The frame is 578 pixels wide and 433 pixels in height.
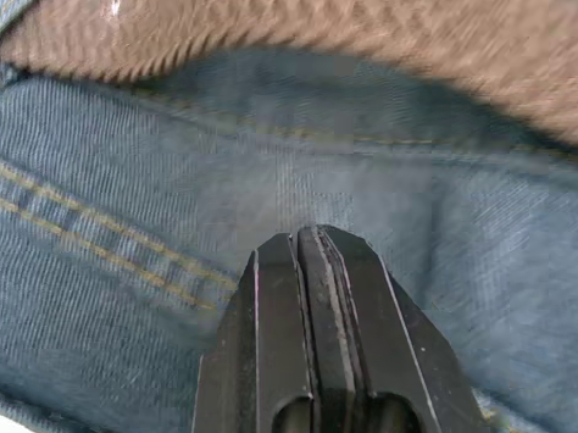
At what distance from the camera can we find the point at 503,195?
0.093m

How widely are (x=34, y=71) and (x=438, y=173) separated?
97 mm

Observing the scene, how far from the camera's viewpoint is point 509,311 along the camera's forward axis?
8.5cm

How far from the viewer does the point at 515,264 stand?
0.290 ft

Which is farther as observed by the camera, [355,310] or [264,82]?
[264,82]

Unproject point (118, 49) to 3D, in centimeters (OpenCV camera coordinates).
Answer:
(-3.9, -3.8, 10.7)

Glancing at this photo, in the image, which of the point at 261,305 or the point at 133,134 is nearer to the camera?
the point at 261,305

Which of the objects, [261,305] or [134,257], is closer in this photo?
[261,305]

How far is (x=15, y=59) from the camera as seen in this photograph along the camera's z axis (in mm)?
112

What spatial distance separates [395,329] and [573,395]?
0.133 ft

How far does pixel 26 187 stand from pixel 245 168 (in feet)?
0.159

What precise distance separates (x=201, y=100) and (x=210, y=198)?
2.4 centimetres

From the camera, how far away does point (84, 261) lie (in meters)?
0.098

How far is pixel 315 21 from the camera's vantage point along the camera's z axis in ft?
0.283

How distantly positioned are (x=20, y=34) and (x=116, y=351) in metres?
0.081

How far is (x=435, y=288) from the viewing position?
91 mm

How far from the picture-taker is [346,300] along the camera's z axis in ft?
0.221

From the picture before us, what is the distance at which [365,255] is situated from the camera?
0.076 m

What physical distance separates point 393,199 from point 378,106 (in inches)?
0.84

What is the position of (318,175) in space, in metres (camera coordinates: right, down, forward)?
(0.006, -0.009, 0.104)

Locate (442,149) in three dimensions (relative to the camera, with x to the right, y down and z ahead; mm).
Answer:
(31, -14, 99)
